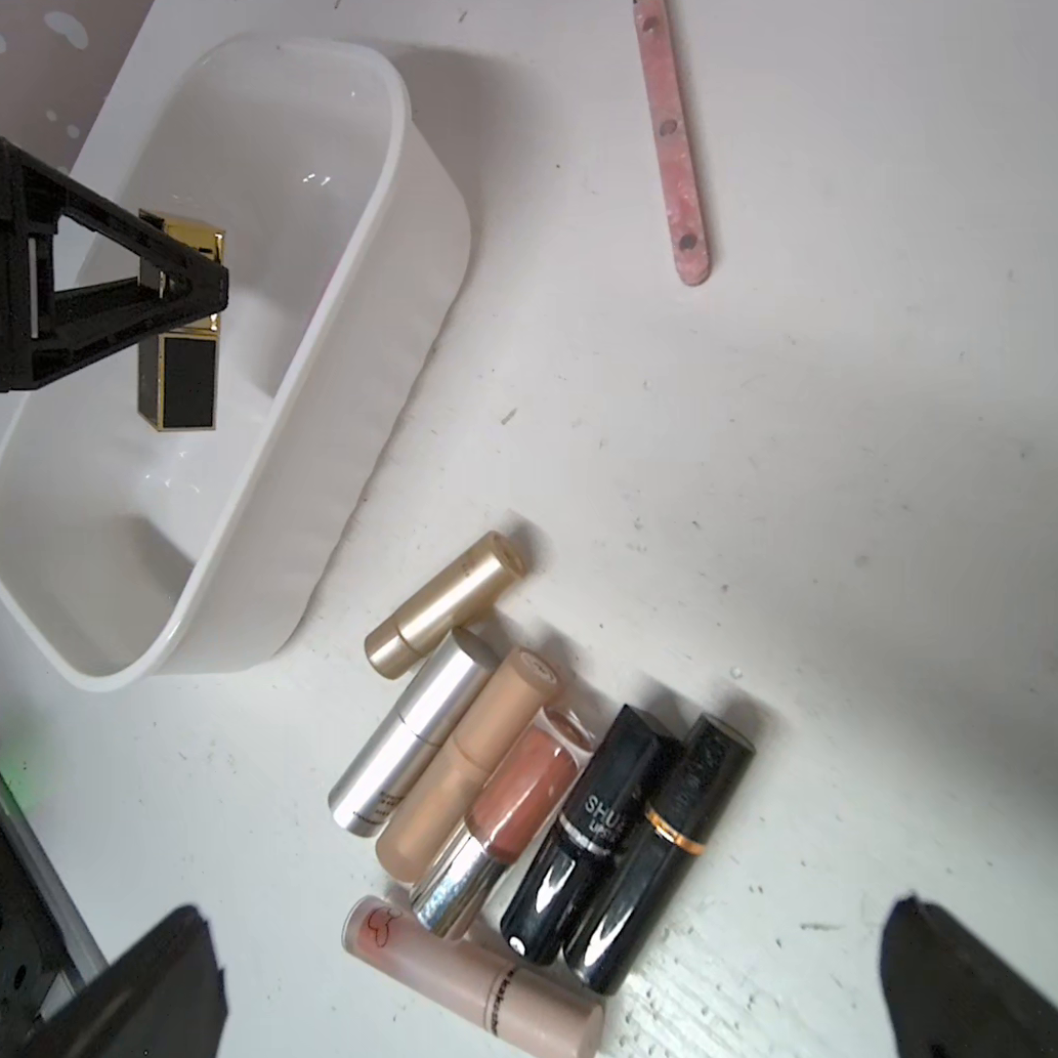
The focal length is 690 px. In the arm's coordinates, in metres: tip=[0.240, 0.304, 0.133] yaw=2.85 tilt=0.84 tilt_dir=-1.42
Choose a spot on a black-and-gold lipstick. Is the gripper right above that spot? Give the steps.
Black-and-gold lipstick: pixel (179, 385)
Going straight down, the gripper lands at: (735, 843)
Gap right in the image ≈ -0.192 m
Gap up in the image ≈ 0.150 m
Image right, in the arm's axes = (cos(yaw), sin(yaw)) = (cos(2.85), sin(2.85)) = (-0.958, 0.287)
Image up, in the arm's axes = (-sin(yaw), cos(yaw)) = (-0.287, -0.958)
Move = gap right · image right + gap up · image up = -0.192 · (-0.958, 0.287) + 0.150 · (-0.287, -0.958) = (0.141, -0.199) m
New position = tip + move = (0.240, 0.304) + (0.141, -0.199) = (0.381, 0.105) m
Length of the move = √(0.141² + (-0.199)²) = 0.244 m
Lined up (within 0.02 m)? 0.244 ≥ 0.02, so no
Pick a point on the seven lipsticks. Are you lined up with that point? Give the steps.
Seven lipsticks: pixel (522, 810)
Going straight down, the gripper lands at: (735, 843)
Gap right in the image ≈ -0.061 m
Gap up in the image ≈ 0.007 m
Image right, in the arm's axes = (cos(yaw), sin(yaw)) = (cos(2.85), sin(2.85)) = (-0.958, 0.287)
Image up, in the arm's axes = (-sin(yaw), cos(yaw)) = (-0.287, -0.958)
Move = gap right · image right + gap up · image up = -0.061 · (-0.958, 0.287) + 0.007 · (-0.287, -0.958) = (0.056, -0.024) m
New position = tip + move = (0.240, 0.304) + (0.056, -0.024) = (0.296, 0.280) m
Length of the move = √(0.056² + (-0.024)²) = 0.061 m
Lined up (within 0.02 m)? 0.061 ≥ 0.02, so no
